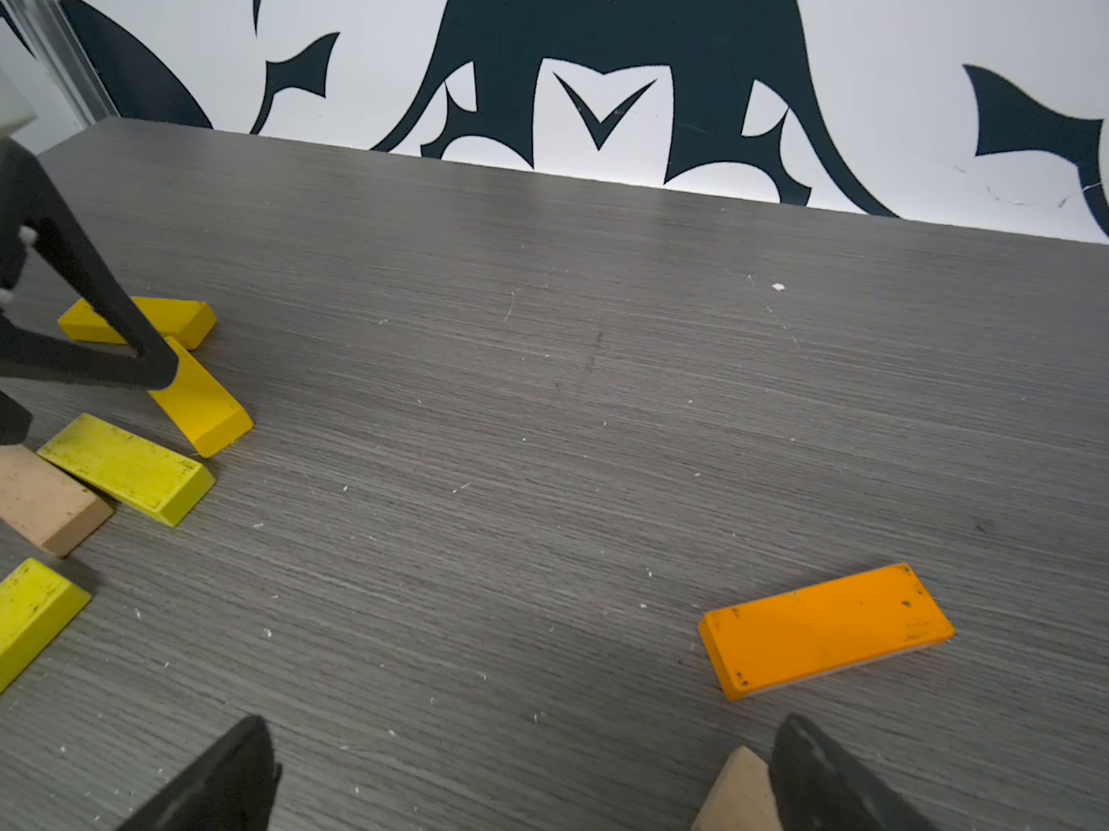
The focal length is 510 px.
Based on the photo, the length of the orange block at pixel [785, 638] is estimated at 9.0 centimetres.
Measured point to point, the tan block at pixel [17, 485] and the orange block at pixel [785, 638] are 36.1 centimetres apart.
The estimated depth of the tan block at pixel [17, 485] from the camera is 25.5 centimetres.
